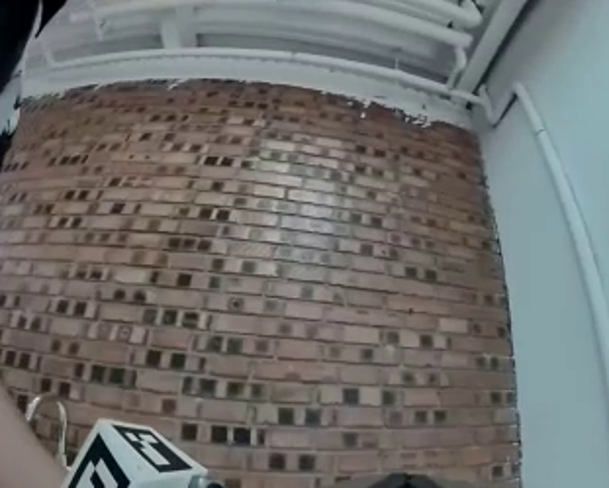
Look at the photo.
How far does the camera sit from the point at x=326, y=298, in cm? 88.4 cm.
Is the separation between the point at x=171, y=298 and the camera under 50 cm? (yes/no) No.
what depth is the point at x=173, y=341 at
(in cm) 82.4 cm.
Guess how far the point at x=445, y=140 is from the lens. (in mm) 1334 mm.
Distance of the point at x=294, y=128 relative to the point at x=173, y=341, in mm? 926 mm.
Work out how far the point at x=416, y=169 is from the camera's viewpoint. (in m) 1.201 m.
